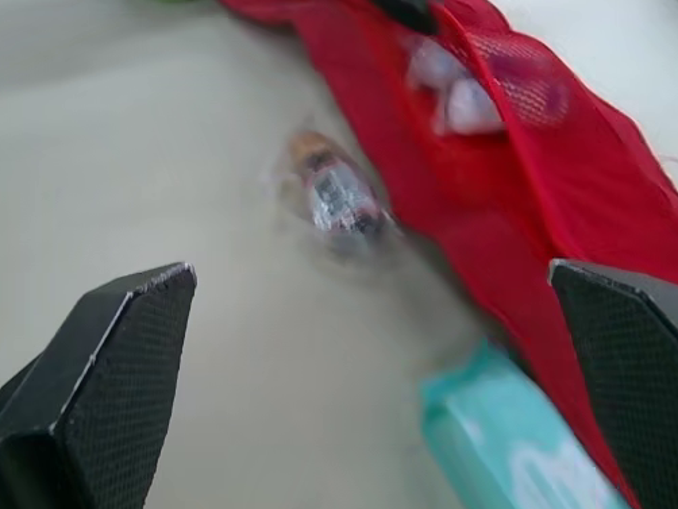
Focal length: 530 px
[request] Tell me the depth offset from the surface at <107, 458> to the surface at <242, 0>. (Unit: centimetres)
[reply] The depth offset of the surface at <242, 0> relative to the surface at <107, 458> is 25.8cm.
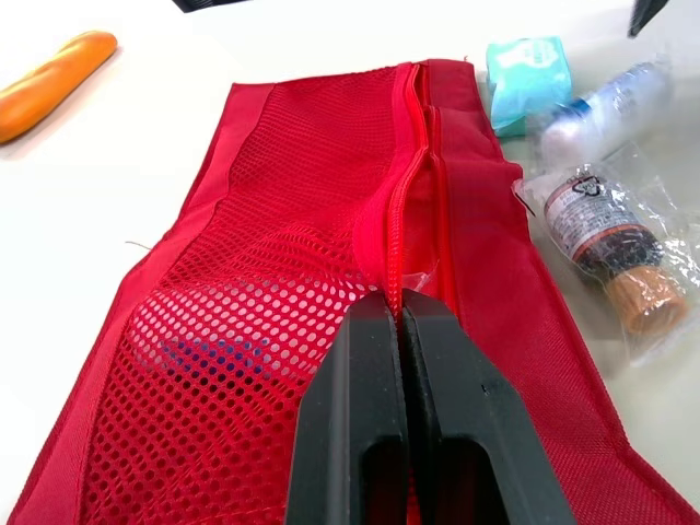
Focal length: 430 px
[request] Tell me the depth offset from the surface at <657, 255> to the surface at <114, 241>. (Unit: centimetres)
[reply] The depth offset of the surface at <114, 241> relative to the surface at <657, 255> is 8.5cm.
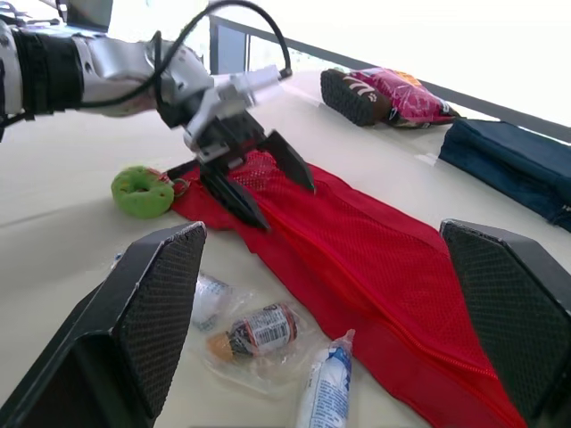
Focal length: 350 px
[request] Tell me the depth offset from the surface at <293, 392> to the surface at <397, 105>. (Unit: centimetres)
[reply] The depth offset of the surface at <397, 105> relative to the surface at <293, 392> is 37.4cm.
